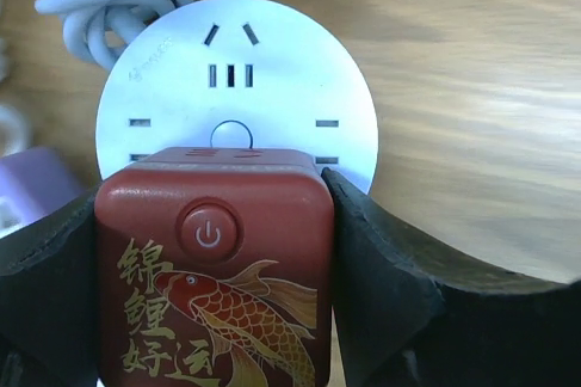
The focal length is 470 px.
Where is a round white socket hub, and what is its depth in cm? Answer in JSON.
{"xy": [227, 72], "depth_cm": 15.3}
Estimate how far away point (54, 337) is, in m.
0.092
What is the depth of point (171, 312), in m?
0.104
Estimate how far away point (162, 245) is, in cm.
10.4
